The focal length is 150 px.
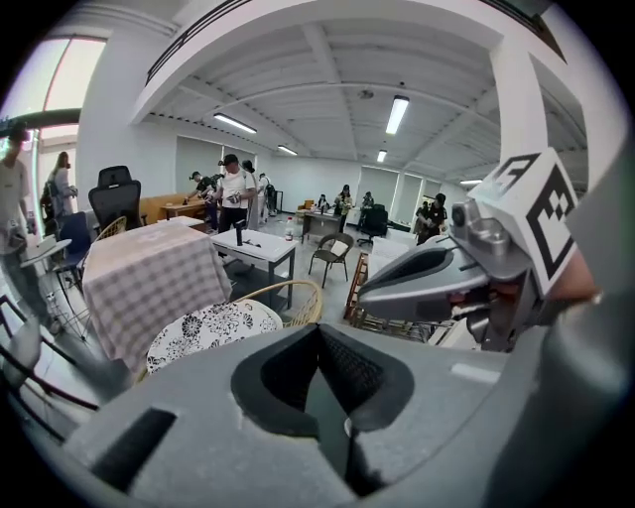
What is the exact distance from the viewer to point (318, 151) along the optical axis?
5017 millimetres

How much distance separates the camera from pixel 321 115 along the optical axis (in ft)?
8.428

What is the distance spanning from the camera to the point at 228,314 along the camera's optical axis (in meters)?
0.491

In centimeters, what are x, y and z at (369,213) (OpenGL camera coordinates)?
(142.6, 102.6, -394.1)

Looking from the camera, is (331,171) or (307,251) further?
(331,171)

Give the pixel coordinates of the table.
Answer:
(149, 284)

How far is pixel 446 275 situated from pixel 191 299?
0.948 m

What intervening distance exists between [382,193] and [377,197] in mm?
238

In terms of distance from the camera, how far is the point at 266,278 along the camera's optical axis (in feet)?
4.394

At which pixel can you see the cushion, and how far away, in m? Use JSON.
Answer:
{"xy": [210, 326], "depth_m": 0.428}

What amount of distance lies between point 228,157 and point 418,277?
2365mm

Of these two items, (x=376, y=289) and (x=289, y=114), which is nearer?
(x=376, y=289)

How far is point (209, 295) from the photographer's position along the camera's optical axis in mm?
721

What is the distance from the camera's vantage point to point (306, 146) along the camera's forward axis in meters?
4.811

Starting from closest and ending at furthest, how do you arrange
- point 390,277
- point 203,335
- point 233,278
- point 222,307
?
point 390,277 → point 203,335 → point 222,307 → point 233,278

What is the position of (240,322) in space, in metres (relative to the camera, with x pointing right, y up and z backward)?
(-0.273, -0.256, -0.466)

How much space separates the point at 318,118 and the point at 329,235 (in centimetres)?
277.2

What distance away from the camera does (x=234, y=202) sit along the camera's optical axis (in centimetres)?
191.9

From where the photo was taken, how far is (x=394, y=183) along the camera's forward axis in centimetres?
488.8
